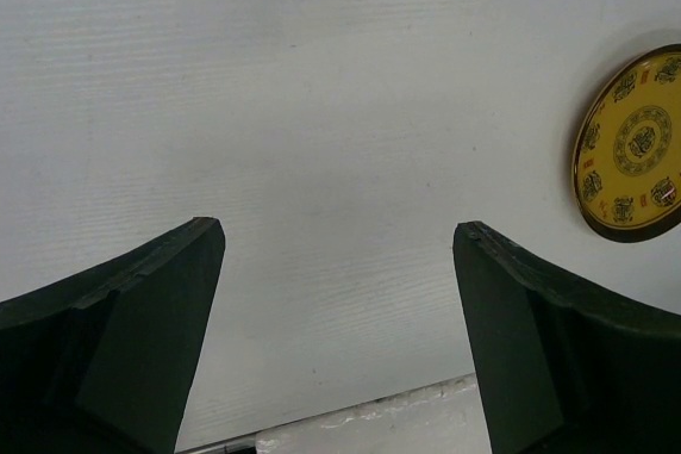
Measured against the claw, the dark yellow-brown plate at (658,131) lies right.
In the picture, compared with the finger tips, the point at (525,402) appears lower.
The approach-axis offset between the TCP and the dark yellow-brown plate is 6.5 in.
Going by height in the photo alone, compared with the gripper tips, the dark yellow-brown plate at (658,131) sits higher.
